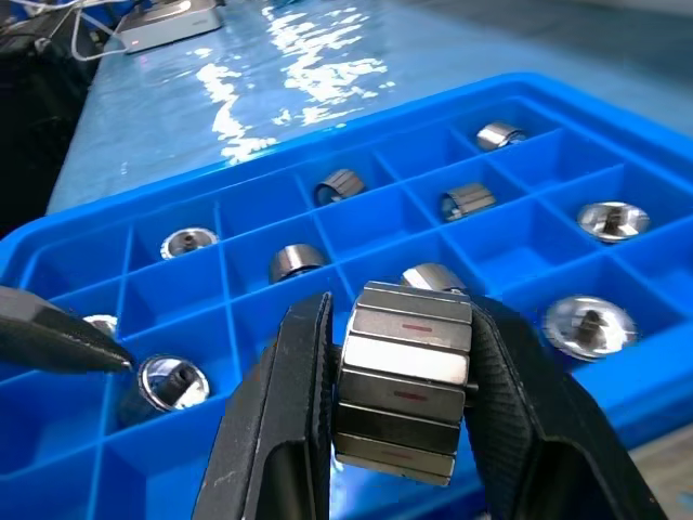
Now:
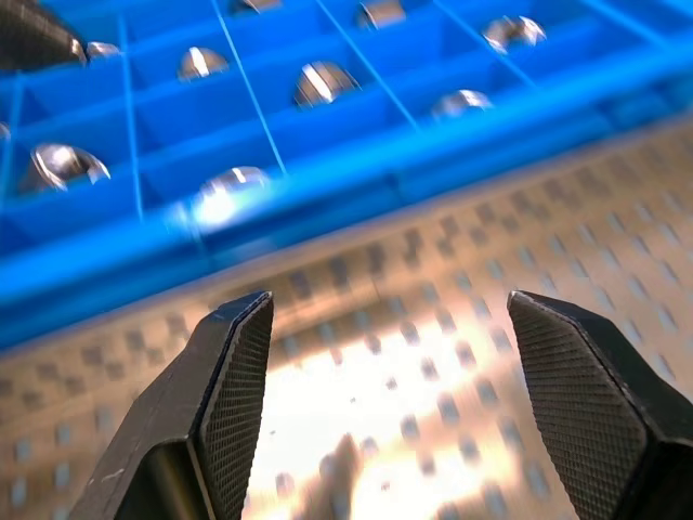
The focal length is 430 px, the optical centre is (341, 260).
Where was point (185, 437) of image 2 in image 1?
on the gripper
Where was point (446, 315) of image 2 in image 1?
out of view
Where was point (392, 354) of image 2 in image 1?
out of view
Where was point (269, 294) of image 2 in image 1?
on the gripper
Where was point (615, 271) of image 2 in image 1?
out of view
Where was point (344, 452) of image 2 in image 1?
out of view
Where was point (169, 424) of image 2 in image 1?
on the gripper
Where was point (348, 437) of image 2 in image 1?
out of view
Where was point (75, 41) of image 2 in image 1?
moved
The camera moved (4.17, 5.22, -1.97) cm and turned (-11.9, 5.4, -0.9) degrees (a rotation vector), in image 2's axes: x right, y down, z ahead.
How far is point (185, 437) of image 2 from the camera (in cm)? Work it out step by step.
In image 1: it moves with the camera, so can't triangulate
Depth by eye ≈ 5.7 cm
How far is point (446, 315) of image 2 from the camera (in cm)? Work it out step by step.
In image 1: out of view, so can't triangulate
Depth by eye ≈ 16.7 cm
